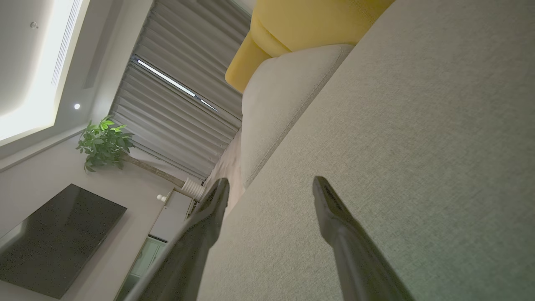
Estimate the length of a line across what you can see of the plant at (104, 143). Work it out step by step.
Actual size ≈ 68.2 cm
Endpoints: (102, 119), (106, 164)
Size in pixels = sqrt((106 - 102)^2 + (164 - 119)^2) = 45 px
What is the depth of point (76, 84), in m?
2.83
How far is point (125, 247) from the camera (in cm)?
238.5
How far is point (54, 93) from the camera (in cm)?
250.9
